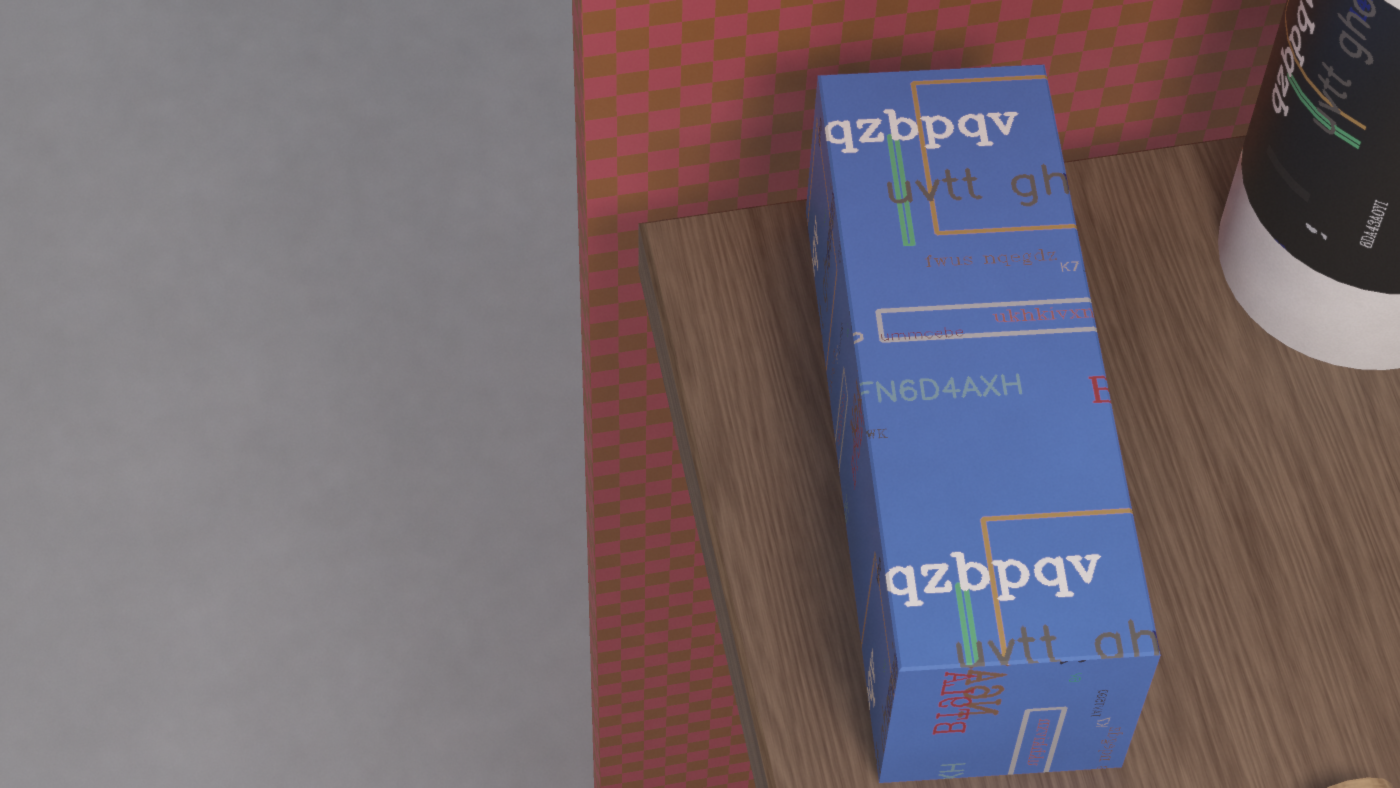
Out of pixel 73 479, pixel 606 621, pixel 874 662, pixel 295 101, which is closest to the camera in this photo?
pixel 874 662

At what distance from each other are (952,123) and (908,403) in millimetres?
101

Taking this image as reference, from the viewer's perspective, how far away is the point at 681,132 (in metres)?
0.90

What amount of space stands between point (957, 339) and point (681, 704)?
20.87 inches

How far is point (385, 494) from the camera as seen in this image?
1.75m

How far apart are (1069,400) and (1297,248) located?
108mm

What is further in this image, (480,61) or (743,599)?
(480,61)

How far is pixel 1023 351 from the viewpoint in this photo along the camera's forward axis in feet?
2.48

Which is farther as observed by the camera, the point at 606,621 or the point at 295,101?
the point at 295,101

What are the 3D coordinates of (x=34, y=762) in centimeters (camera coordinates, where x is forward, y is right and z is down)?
(164.2, -40.5, 22.4)

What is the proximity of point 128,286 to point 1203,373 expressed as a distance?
1.14 metres

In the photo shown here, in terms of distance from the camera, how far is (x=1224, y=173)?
2.883ft

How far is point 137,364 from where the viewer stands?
180.4cm

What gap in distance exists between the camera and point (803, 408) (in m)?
0.82

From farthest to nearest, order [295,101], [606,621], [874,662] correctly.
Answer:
[295,101]
[606,621]
[874,662]

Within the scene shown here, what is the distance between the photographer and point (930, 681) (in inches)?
27.78

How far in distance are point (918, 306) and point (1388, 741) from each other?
18.2 cm

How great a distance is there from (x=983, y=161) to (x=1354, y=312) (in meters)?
0.12

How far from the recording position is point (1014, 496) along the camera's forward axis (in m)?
0.73

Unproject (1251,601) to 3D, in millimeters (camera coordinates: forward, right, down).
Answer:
(791, 162, 61)

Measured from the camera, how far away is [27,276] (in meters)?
1.84

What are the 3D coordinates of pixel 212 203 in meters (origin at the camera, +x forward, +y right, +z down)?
(1.879, -0.339, -0.133)

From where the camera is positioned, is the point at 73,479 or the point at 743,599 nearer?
the point at 743,599
